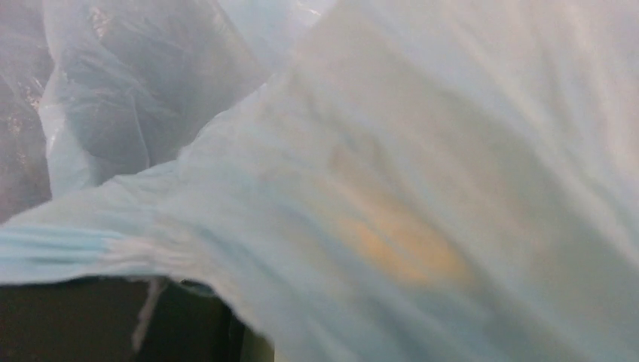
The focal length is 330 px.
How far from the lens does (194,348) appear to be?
3.0 cm
